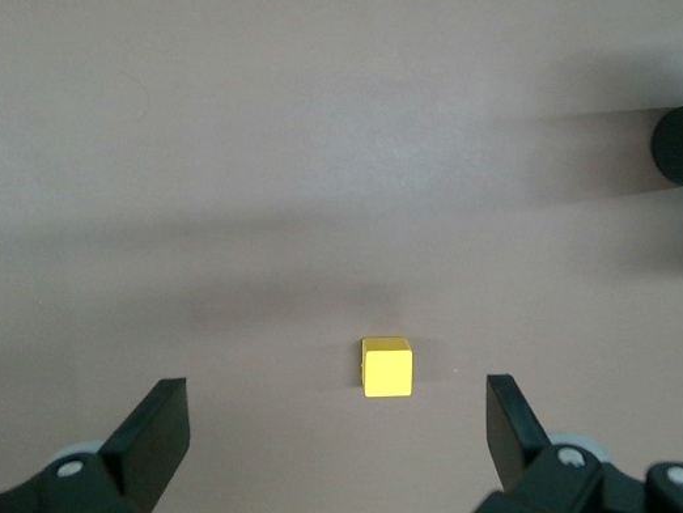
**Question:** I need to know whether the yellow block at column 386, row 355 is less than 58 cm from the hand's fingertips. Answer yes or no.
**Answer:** Yes.

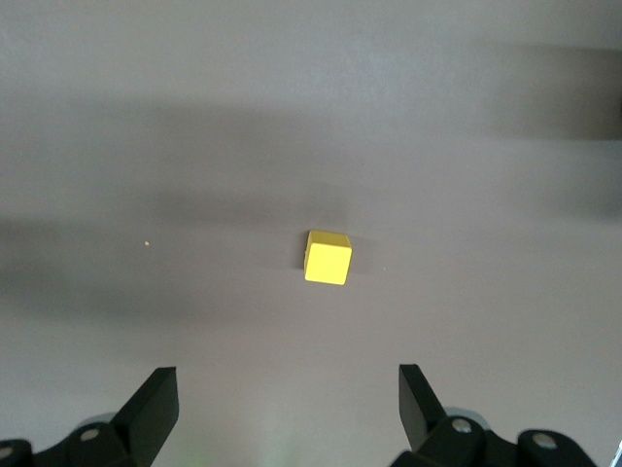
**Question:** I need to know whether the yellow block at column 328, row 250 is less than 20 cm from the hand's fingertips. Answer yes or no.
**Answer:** No.

